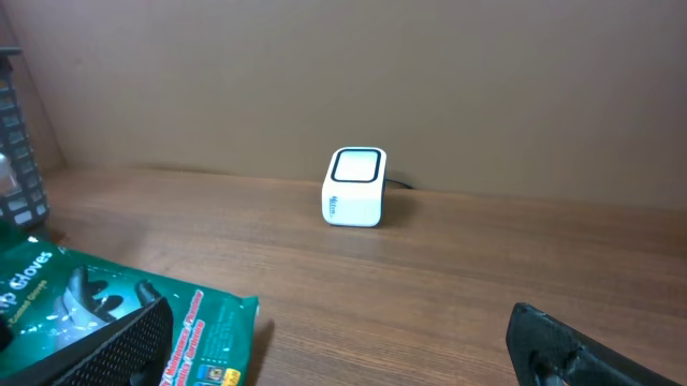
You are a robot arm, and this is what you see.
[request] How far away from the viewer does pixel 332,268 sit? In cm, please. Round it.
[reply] 44 cm
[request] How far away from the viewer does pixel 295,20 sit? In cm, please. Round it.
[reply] 59 cm
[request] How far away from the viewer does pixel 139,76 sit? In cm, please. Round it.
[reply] 74 cm
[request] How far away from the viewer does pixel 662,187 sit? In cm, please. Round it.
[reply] 51 cm
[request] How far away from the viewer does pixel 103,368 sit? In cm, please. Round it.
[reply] 7 cm
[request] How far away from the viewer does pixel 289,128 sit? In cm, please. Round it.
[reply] 68 cm
